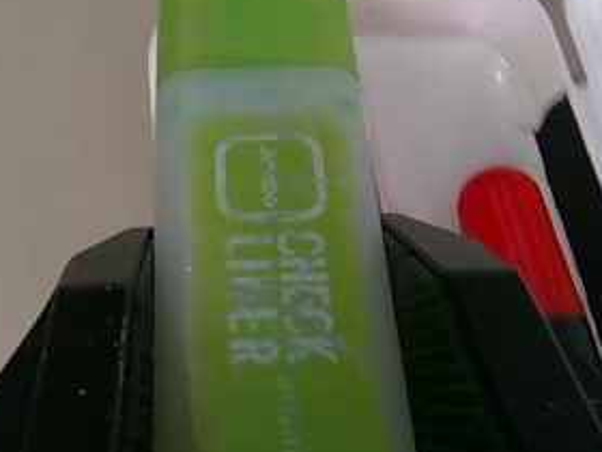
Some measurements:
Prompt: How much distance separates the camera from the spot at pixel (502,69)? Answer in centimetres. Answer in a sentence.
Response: From the lens, the spot at pixel (502,69) is about 20.4 cm away.

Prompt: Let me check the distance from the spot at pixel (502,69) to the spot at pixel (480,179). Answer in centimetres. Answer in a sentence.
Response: A string stretched from the spot at pixel (502,69) to the spot at pixel (480,179) would measure 3.3 cm.

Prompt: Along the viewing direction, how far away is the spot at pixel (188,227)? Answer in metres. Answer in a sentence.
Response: The camera sees the spot at pixel (188,227) at a depth of 0.085 m.

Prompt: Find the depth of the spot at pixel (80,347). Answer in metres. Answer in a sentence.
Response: The z-distance from the camera to the spot at pixel (80,347) is 0.067 m.

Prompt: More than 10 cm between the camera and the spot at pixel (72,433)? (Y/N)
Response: N

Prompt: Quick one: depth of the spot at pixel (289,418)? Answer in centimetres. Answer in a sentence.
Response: The spot at pixel (289,418) has a depth from the camera of 7.7 cm.

